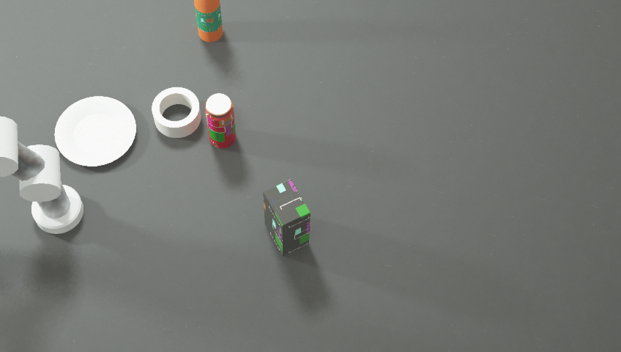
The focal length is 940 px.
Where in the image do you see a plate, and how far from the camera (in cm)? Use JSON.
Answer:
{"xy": [95, 131], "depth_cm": 218.6}

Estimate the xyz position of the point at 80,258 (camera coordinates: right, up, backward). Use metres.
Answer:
(-0.499, -0.179, -2.044)

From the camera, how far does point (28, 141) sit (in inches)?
85.59

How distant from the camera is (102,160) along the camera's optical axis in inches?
84.28

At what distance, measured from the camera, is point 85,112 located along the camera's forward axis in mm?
2204

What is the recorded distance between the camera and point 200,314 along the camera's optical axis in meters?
1.991

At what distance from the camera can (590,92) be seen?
2269 mm

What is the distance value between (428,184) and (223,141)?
478 mm

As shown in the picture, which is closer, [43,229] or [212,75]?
[43,229]

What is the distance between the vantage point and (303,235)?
2016 mm

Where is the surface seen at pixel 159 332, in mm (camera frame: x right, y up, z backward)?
(-317, -328, -1971)

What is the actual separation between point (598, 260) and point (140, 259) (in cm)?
100.5

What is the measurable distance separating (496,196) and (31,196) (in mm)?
1013

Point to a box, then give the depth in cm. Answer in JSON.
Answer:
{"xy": [286, 217], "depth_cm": 192.2}

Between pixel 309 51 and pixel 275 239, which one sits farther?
pixel 309 51

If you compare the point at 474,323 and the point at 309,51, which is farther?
the point at 309,51

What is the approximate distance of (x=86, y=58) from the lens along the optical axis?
228.4 centimetres

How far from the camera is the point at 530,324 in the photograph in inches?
78.62

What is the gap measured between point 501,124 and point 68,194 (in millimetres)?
1011
